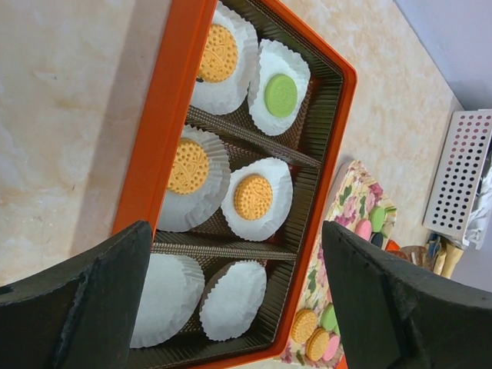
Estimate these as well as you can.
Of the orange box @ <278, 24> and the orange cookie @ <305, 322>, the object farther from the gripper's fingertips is the orange cookie.
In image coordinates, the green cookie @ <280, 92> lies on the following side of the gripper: right.
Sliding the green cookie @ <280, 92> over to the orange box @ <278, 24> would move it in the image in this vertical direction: up.
